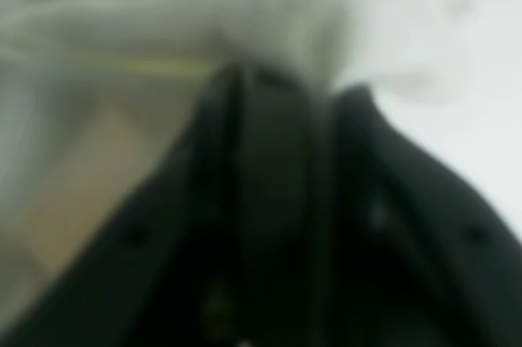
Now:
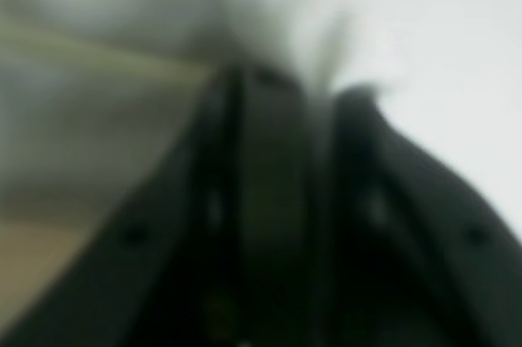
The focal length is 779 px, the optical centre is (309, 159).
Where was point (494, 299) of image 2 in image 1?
on the gripper
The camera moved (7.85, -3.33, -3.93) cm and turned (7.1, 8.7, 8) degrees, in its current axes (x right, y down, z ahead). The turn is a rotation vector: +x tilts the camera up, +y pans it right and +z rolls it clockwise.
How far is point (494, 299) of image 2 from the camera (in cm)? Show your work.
Match in image 1: it moves with the camera, so can't triangulate
Depth by eye ≈ 7.5 cm
